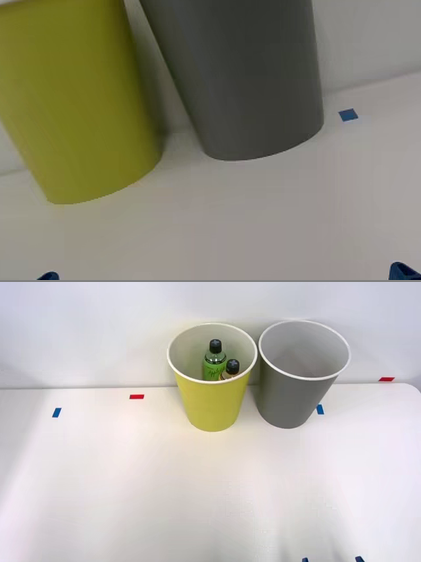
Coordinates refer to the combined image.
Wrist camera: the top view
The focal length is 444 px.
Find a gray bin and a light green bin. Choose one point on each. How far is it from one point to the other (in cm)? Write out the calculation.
Gray bin: at (238, 48), depth: about 44.8 cm
Light green bin: at (69, 95), depth: about 47.0 cm
Difference in the image plane: about 18.5 cm
Depth difference = 47.0 - 44.8 = 2.2 cm
Distance = sqrt(difference in the image plane^2 + depth difference^2) = sqrt(18.5^2 + 2.2^2) = 18.6 cm
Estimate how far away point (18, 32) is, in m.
0.432
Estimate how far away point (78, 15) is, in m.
0.449
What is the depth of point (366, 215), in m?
0.343
